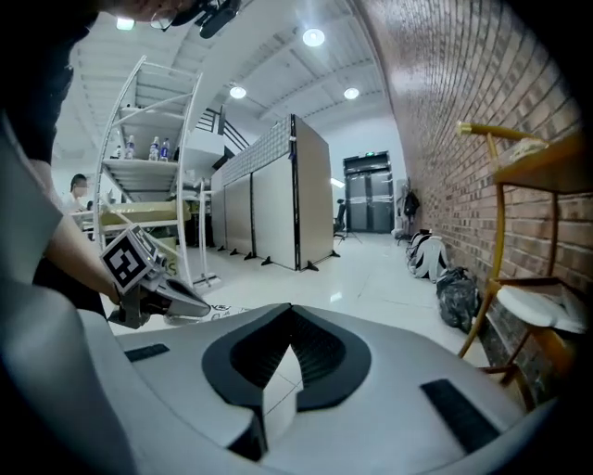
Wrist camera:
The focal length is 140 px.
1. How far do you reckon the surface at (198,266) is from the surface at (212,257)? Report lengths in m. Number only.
0.41
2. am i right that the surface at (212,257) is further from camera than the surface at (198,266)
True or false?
True.
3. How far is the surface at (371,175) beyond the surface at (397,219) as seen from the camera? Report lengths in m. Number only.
1.03
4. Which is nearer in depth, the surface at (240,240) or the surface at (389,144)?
surface at (240,240)
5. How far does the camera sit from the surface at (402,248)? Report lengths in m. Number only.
2.44
